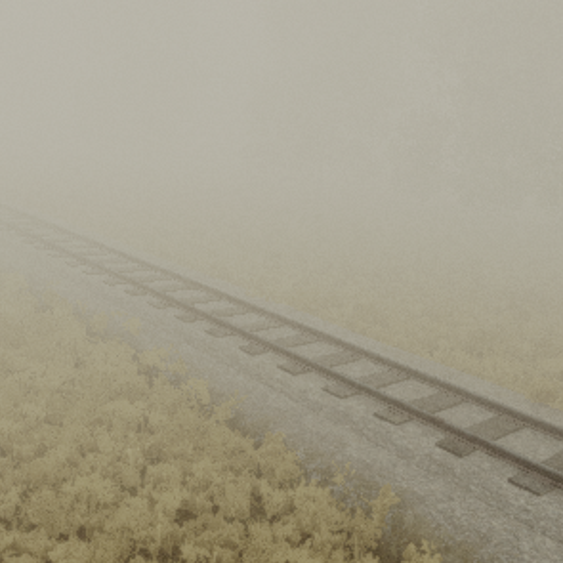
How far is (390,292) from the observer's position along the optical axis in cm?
2017

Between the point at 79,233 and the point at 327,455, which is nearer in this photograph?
the point at 327,455

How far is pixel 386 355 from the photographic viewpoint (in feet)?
44.3

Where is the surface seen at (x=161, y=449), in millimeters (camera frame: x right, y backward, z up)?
(-1934, -9351, -2693)

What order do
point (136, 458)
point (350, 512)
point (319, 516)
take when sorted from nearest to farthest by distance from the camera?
point (319, 516) < point (350, 512) < point (136, 458)

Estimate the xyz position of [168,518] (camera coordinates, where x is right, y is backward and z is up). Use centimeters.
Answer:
(-150, -761, -315)

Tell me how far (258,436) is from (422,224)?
2888 cm

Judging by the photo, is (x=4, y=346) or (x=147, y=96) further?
(x=147, y=96)

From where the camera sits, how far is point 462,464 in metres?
8.99

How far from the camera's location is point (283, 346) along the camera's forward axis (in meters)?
12.7

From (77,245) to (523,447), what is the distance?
16.5m

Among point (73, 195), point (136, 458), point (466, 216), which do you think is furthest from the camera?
point (466, 216)

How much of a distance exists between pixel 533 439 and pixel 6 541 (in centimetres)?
820

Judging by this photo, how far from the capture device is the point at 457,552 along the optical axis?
7314mm

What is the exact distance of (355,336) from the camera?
1512cm

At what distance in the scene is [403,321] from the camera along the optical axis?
17.4m

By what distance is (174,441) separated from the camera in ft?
31.0

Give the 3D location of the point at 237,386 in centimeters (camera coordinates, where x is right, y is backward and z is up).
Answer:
(-84, -1133, -200)

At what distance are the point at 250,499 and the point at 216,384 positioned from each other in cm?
322

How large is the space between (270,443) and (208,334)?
15.0 ft

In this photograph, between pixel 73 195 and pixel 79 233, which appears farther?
pixel 73 195
